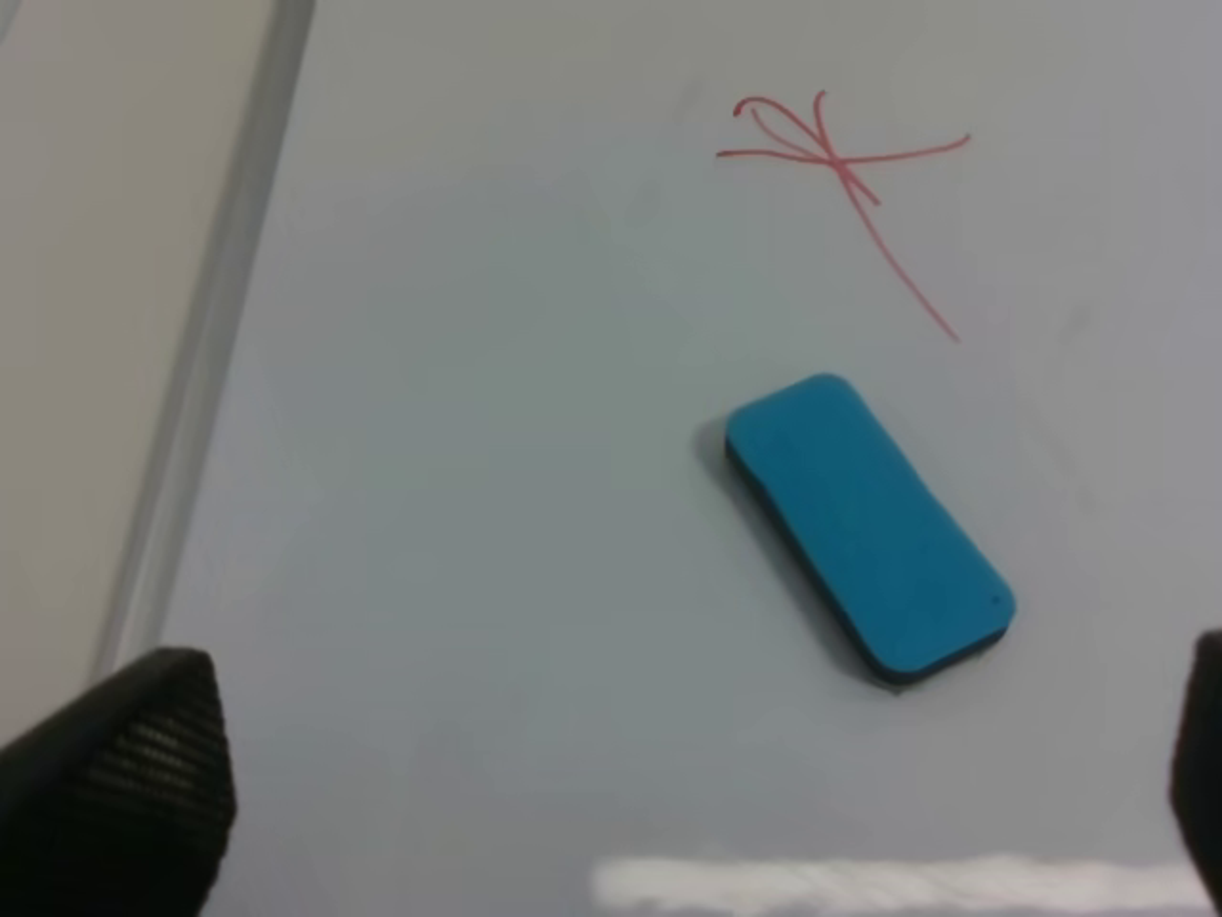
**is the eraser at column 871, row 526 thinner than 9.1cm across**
Yes.

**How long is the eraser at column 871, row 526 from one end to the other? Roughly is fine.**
10cm.

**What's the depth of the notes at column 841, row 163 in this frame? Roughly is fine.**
45cm.

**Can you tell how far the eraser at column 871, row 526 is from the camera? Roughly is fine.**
37cm.

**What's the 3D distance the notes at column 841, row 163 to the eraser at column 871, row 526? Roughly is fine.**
16cm.

